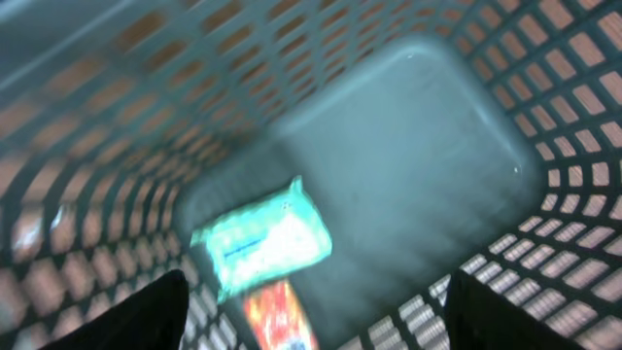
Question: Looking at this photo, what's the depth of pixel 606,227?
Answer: 8.9 in

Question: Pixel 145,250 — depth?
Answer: 10.8 in

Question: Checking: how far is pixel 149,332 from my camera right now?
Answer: 2.9 in

